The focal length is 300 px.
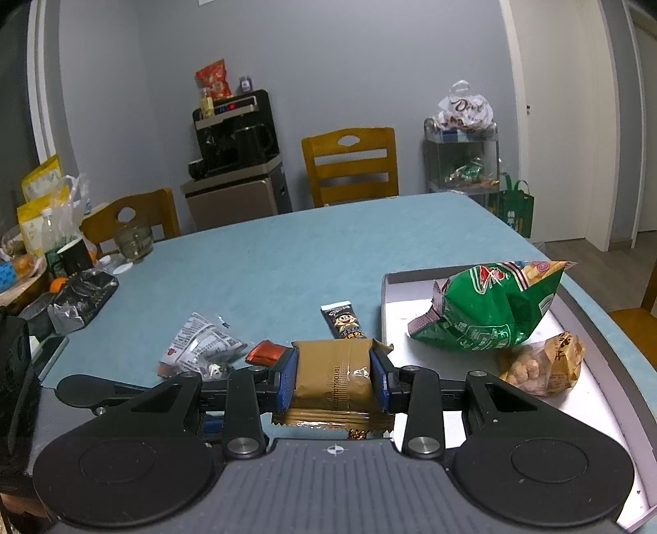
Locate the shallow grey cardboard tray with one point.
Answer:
(387, 298)

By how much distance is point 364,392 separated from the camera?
0.127 m

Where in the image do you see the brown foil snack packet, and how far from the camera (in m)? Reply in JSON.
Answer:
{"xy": [331, 376], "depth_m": 0.133}

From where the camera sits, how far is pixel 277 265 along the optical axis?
0.494 meters

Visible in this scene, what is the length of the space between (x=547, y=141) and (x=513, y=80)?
0.503 m

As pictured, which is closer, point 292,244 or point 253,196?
point 292,244

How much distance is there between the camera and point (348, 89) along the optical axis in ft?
4.399

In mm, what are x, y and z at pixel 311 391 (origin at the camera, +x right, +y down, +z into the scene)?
(-12, 49, 130)

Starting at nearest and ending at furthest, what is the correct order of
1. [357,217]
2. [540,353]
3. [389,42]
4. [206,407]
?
[206,407] → [540,353] → [357,217] → [389,42]

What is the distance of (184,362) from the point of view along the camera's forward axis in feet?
0.851

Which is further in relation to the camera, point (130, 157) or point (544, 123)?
point (544, 123)

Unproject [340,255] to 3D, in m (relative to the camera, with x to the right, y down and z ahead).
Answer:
(0.003, -0.042, 0.489)

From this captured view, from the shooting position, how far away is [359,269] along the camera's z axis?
17.26 inches

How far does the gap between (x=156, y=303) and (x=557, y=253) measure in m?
2.344

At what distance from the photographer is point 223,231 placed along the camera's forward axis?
28.46 inches

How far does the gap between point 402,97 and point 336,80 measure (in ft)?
1.150

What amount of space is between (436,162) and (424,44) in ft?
2.212

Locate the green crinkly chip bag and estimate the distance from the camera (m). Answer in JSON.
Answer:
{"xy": [489, 308], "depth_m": 0.207}

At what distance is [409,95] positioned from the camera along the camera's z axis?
4.418 ft

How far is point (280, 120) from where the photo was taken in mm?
1424
